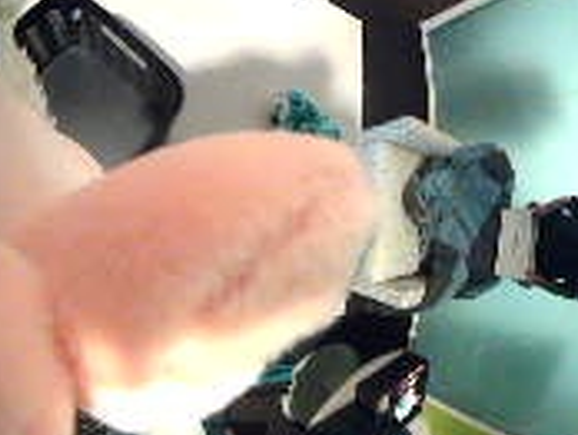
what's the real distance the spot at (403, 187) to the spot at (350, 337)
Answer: 104.7cm
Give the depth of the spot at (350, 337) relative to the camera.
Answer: 156.0cm
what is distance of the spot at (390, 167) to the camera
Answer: 107.8cm
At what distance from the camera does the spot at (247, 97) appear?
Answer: 44.4cm
